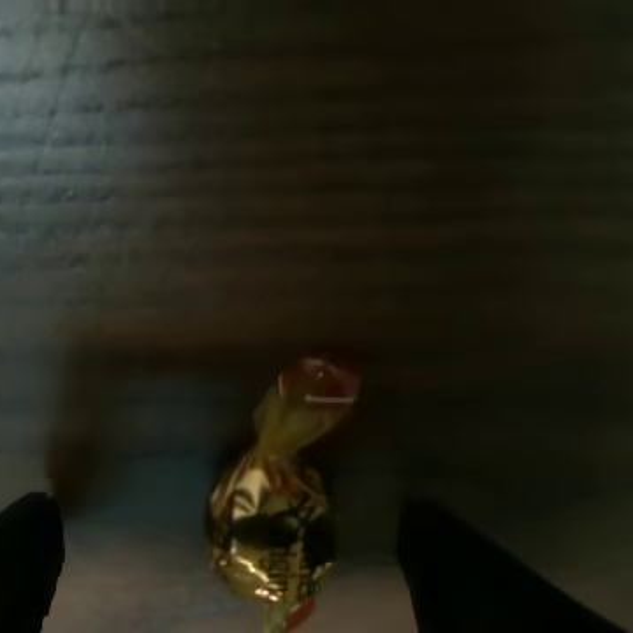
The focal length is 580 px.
(1) How far are the tips of the gripper jaws from the gold-wrapped candy in centimeters?
Solution: 1.3 centimetres
